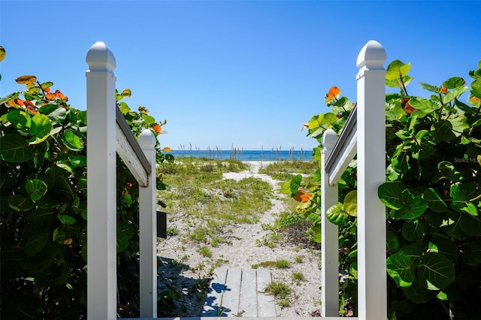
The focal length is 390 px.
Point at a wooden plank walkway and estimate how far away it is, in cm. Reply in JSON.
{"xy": [239, 294], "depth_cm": 328.2}
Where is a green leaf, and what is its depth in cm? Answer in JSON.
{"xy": [435, 271], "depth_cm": 167.6}
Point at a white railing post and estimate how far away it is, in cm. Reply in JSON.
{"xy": [328, 234], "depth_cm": 237.9}
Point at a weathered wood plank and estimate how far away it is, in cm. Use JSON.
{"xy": [215, 294], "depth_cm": 330.2}
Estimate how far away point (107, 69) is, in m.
1.711
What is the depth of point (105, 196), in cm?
168.6
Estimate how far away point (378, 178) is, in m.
1.703
